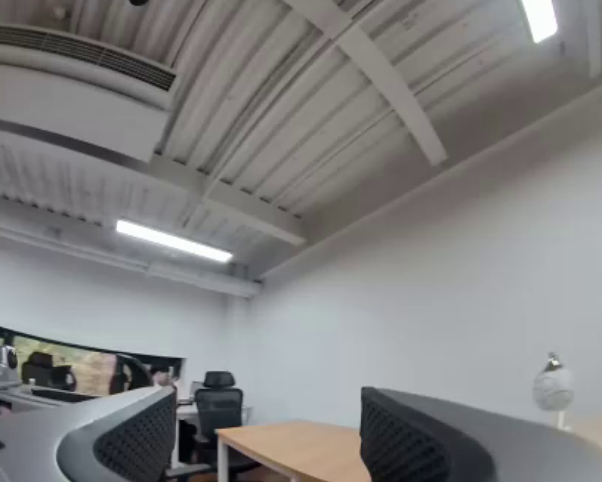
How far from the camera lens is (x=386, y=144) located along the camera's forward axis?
6.444ft

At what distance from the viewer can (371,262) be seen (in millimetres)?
2059

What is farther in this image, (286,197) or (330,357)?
(286,197)

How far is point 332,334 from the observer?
2.052m

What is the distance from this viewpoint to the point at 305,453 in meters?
0.881

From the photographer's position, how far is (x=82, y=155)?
48.79 inches

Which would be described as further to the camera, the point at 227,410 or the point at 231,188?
the point at 231,188

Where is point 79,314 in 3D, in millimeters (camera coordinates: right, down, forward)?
(-2487, 751, 1716)

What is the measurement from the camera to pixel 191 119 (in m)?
1.498

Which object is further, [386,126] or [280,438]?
[386,126]

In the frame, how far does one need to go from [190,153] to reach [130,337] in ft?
7.082

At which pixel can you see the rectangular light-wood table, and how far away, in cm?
[302,453], 88.6 cm

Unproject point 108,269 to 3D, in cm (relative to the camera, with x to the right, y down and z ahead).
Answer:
(-232.8, 28.5, 213.3)

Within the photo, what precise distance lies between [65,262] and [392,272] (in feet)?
11.702

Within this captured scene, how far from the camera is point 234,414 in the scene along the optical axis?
1.499 m

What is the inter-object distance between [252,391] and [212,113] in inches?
119.64

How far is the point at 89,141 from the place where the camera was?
45.56 inches

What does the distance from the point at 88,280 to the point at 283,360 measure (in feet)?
8.319
